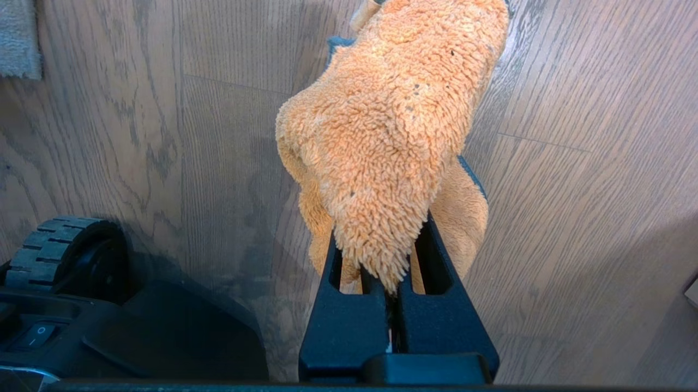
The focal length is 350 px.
(1) how far away is point (545, 66) from the base wheel at (66, 244)
A rough figure will do. Tell me briefly.
Solution: Just about 59 cm.
(2) So how far is point (544, 363) from point (609, 232)? A rough figure will do. Tell me briefly.
Solution: Close to 25 cm.
(3) For this image, determine the depth of point (544, 363). A rough figure will do. Tell me briefly.
Solution: Roughly 58 cm from the viewpoint.
(4) How far apart, point to point, are point (578, 307) and point (663, 111)? A rough figure will do. Tell me briefly.
Solution: Approximately 30 cm.
(5) Find the distance between point (34, 135) and point (575, 32). A rough figure will do. Answer in a sentence.
Solution: They're about 67 cm apart.
(6) Figure out the depth difference between point (578, 307) and the closer point (663, 111)
A rough figure will do. Answer in a sentence.
Solution: My estimate is 11 cm.
(7) I'd like the distance from the camera to the base wheel at (66, 244). A rough figure will do. Tell me briefly.
Solution: 40 cm or so.
